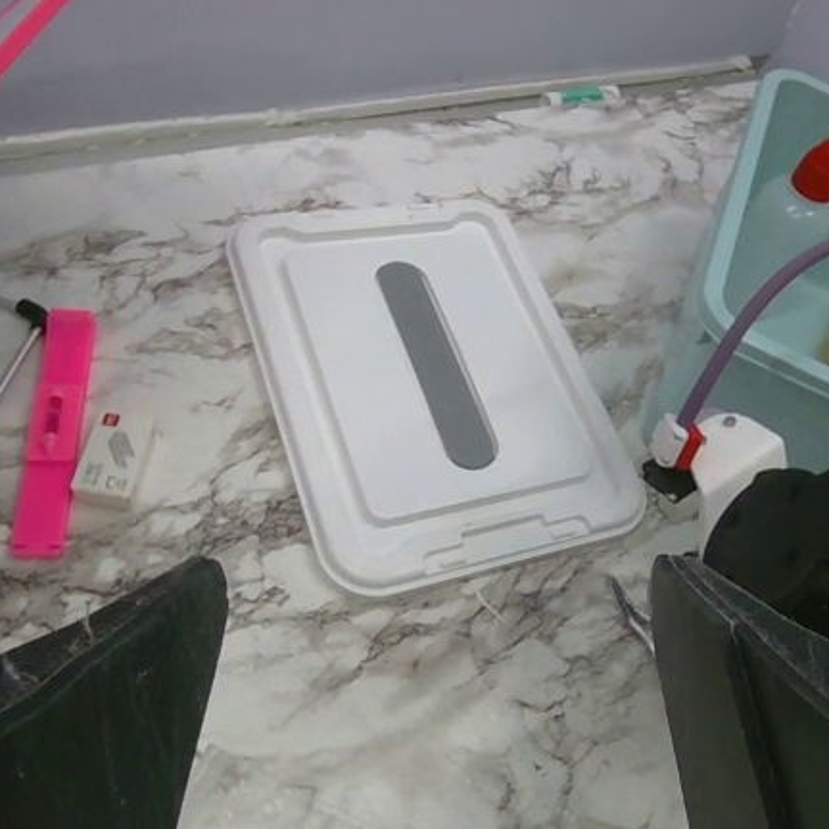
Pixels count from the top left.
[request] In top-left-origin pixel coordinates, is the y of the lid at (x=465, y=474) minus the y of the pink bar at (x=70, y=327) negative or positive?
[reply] positive
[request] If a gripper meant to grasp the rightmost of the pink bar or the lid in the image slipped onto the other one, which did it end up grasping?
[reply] the pink bar
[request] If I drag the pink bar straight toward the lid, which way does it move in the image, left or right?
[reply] right
